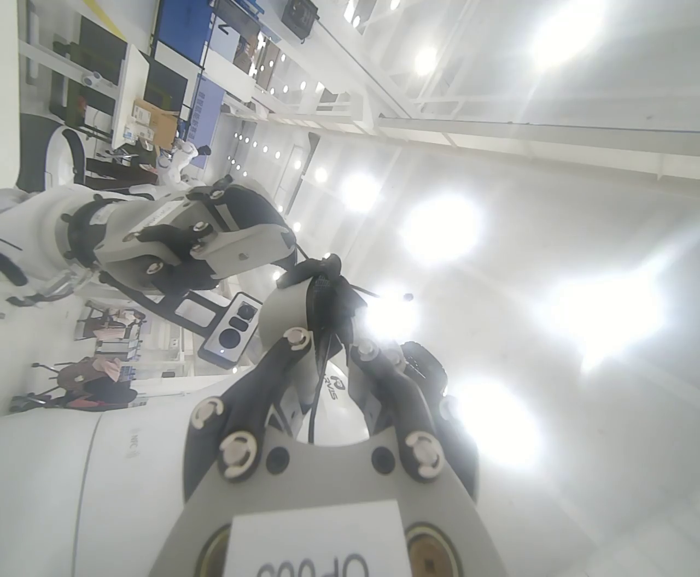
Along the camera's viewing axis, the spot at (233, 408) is 7 centimetres out.
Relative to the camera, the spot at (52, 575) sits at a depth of 22 centimetres.
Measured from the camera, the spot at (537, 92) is 268 centimetres away.
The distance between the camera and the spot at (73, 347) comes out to 348 centimetres.
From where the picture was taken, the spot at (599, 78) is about 226 centimetres away.
